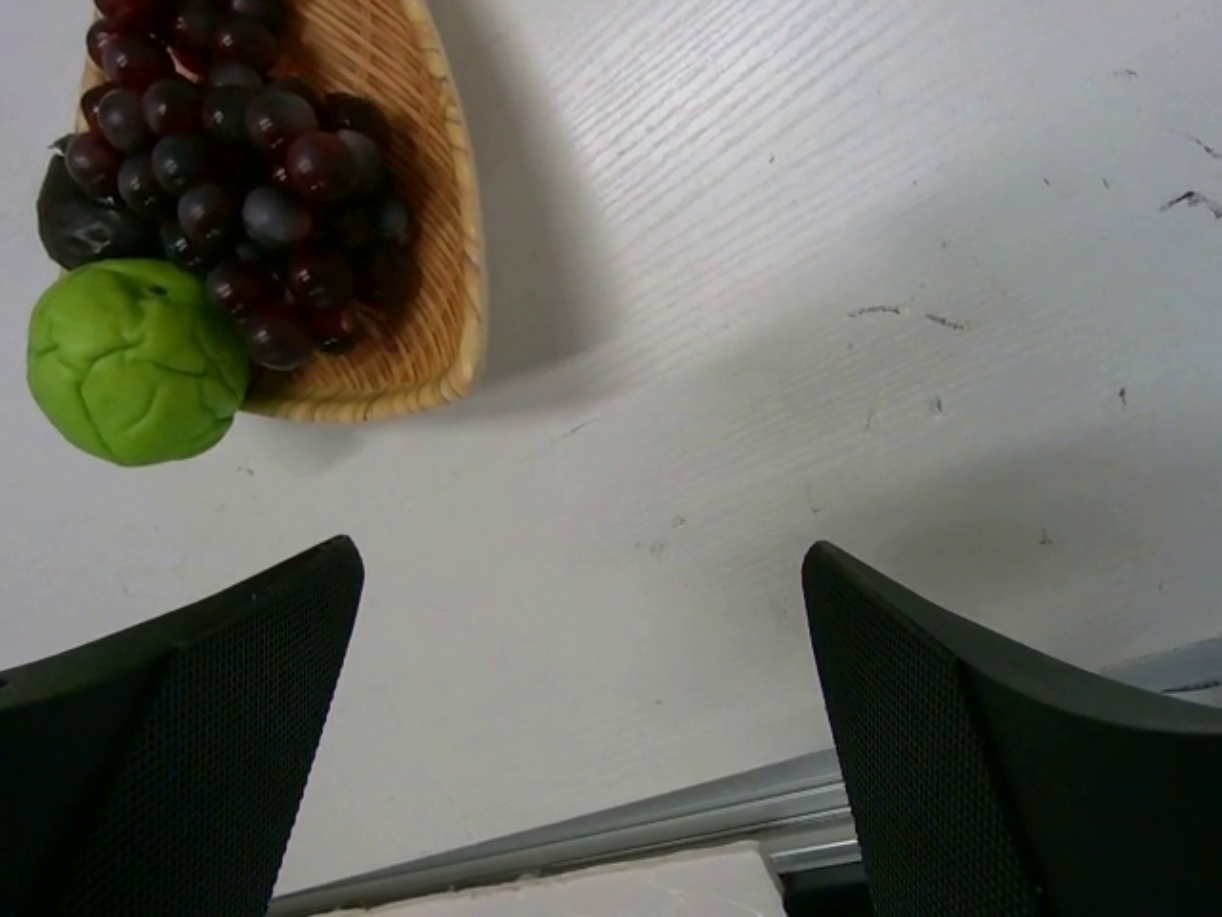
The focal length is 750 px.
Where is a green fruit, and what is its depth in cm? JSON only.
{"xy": [138, 371], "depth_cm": 24.4}
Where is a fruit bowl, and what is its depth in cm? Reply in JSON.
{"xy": [375, 48], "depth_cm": 25.8}
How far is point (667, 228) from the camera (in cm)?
25.5
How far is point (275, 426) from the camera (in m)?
0.343
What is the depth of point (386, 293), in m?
0.264
